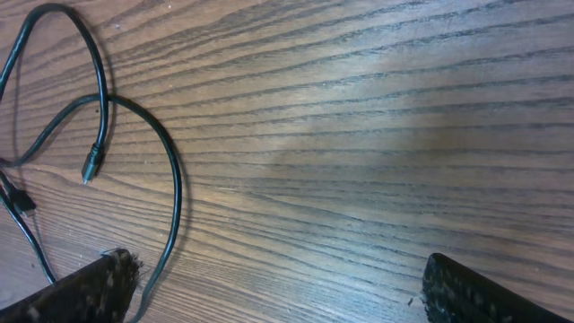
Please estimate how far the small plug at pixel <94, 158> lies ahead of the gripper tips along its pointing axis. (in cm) Around 12.8 cm to go.
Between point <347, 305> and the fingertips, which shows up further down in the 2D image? Point <347, 305> is further down in the 2D image.
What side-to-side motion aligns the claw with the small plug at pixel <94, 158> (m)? 0.146 m to the left.
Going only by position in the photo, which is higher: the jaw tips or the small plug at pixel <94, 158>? In the photo, the small plug at pixel <94, 158> appears higher than the jaw tips.
